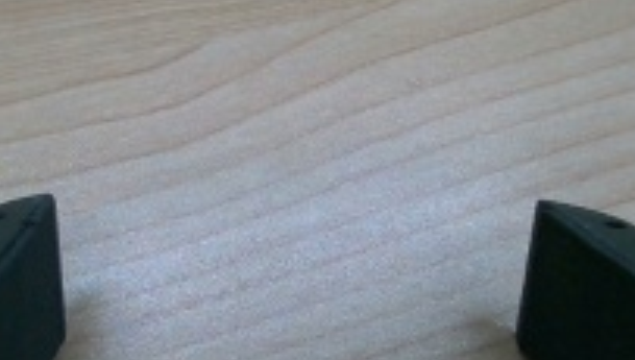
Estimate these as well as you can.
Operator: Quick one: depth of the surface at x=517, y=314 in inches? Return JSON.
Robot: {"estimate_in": 4.5}
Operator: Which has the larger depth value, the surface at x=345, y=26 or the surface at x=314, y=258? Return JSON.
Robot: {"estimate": "surface at x=345, y=26"}
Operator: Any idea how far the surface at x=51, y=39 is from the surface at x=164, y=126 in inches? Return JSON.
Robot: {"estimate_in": 1.2}
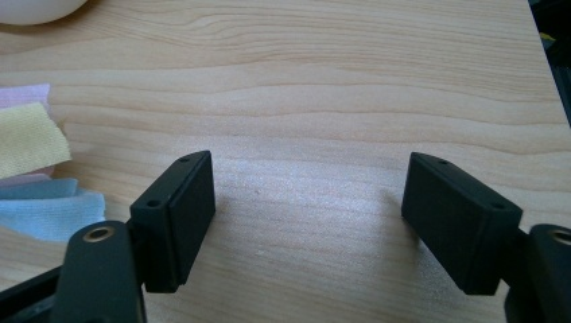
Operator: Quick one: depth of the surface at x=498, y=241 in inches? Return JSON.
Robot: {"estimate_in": 2.5}
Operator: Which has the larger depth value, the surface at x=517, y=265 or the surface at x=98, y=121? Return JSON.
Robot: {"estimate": "surface at x=98, y=121"}
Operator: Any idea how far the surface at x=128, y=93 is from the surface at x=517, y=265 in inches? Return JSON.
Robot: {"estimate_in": 5.8}
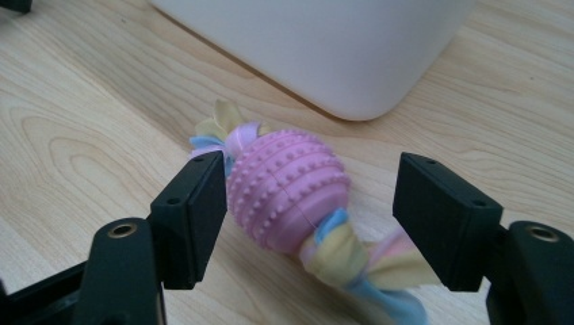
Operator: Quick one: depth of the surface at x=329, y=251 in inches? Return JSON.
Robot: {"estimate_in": 4.0}
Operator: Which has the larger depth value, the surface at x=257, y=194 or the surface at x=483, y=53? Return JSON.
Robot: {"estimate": "surface at x=483, y=53"}
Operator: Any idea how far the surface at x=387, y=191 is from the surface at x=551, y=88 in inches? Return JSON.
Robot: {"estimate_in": 6.5}
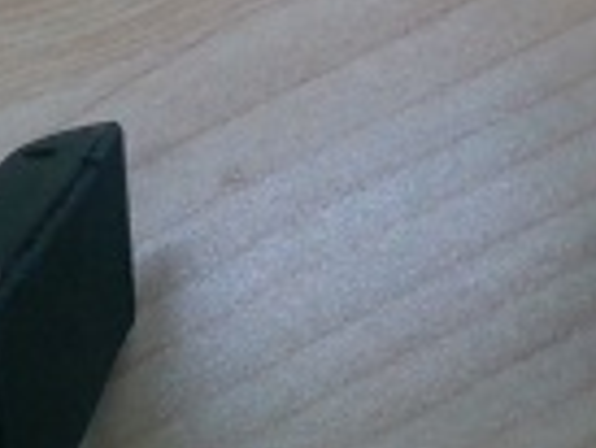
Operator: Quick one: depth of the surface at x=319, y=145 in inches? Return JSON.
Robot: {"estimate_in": 4.6}
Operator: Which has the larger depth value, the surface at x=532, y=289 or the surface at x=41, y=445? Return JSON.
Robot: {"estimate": "surface at x=532, y=289"}
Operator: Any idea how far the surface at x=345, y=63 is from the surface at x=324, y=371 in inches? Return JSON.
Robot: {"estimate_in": 1.6}
